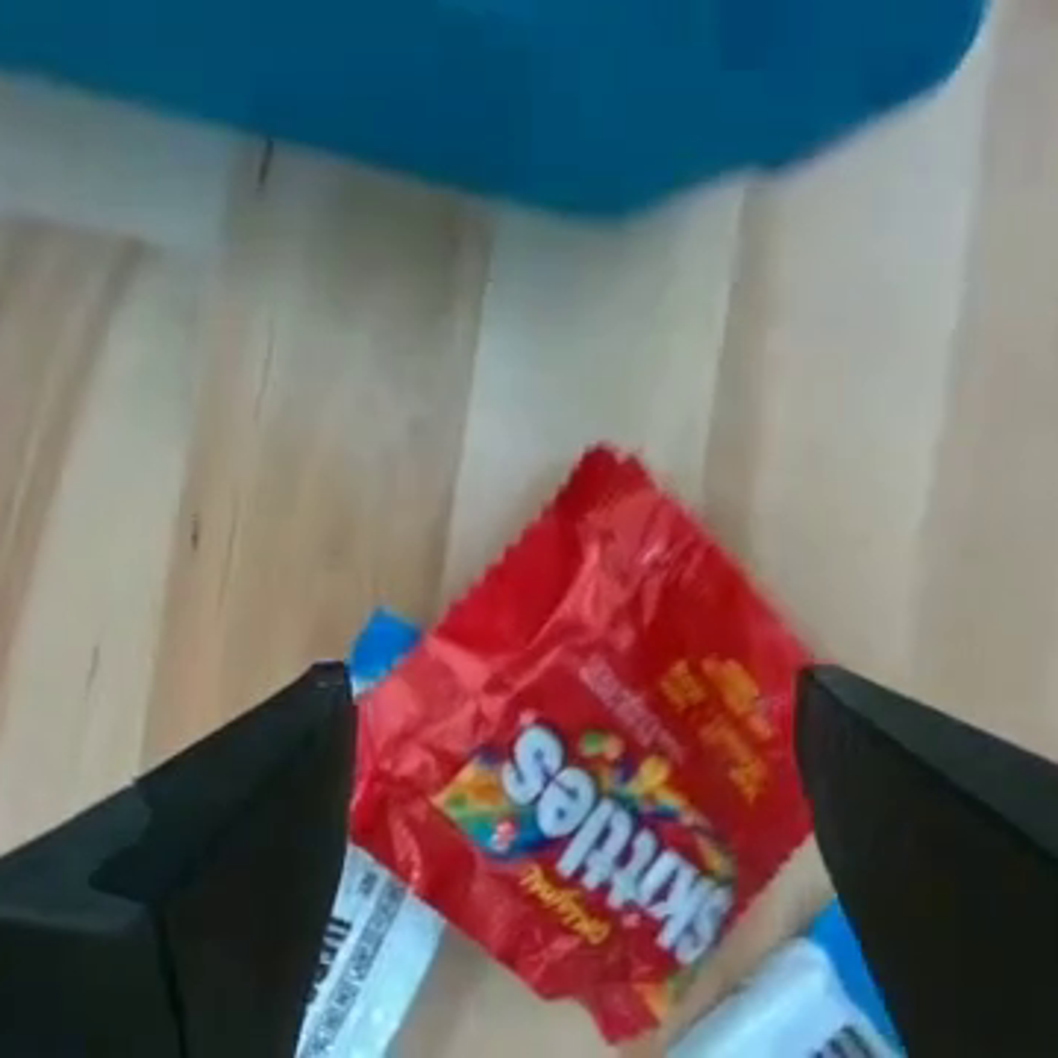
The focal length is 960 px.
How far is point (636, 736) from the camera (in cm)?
14.9
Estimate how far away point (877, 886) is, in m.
0.09
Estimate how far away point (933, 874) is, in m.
0.08
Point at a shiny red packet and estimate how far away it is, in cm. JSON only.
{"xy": [592, 747], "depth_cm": 14.5}
